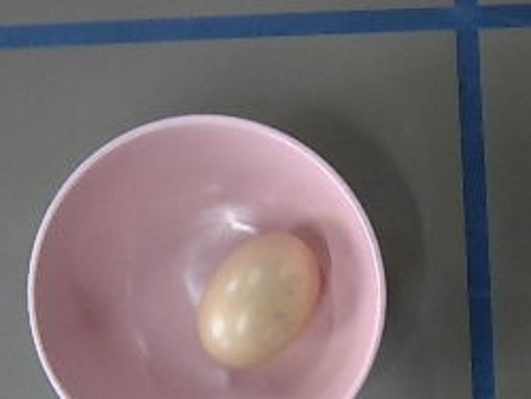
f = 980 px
Input: What is the real-world size of the egg at <260, 300> at its longest? (in inches) Number only.
Output: 2.3
Input: I'm about to grab the egg at <260, 300>. How wide is it? (in inches) Number only.
Output: 1.6
